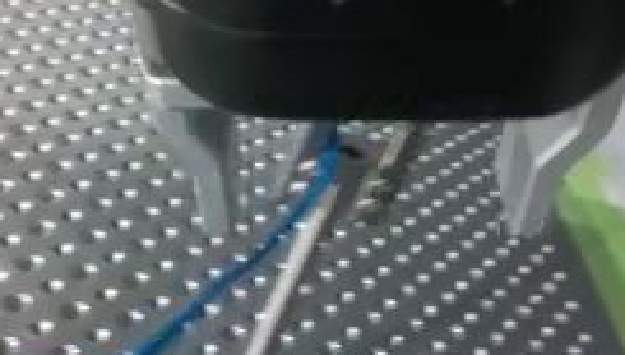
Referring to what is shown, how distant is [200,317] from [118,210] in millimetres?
65

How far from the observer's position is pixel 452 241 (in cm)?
39.3

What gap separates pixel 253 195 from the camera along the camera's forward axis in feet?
1.22

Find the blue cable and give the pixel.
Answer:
[174, 330]

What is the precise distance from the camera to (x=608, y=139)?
1.795ft

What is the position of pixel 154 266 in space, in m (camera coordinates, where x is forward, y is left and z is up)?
(0.319, 0.065, -0.037)

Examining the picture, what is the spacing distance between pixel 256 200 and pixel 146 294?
0.08 m

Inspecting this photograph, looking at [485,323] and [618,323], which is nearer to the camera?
[485,323]

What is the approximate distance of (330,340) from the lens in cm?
31.5

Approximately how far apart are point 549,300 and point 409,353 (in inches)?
3.76

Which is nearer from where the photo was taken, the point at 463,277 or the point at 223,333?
the point at 223,333

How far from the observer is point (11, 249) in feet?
0.98

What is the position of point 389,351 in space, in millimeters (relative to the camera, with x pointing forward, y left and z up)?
(321, -32, -72)

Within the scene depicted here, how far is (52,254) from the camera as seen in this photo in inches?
12.01

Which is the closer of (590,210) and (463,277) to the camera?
(463,277)

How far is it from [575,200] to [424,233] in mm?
124

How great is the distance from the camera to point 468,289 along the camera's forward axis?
1.204 ft

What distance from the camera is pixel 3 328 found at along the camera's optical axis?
27.2 centimetres
